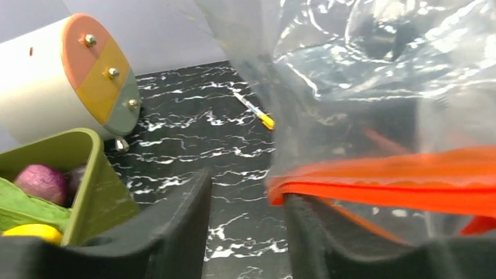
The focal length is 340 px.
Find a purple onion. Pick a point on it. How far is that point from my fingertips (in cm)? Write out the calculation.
Where the fingertips would meet: pixel (246, 182), depth ~ 14.9 cm
Purple onion: pixel (40, 181), depth ~ 44.0 cm
Ahead = object depth - fingertip depth = 44.0 - 14.9 = 29.1 cm
Right of the fingertips ~ -27.3 cm
Down from the fingertips ~ 3.6 cm
Straight-line distance = sqrt(ahead**2 + right**2 + down**2) = sqrt(29.1**2 + (-27.3)**2 + 3.6**2) = 40.1 cm
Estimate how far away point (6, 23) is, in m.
0.749
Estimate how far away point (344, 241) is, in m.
0.077
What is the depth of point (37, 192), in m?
0.435
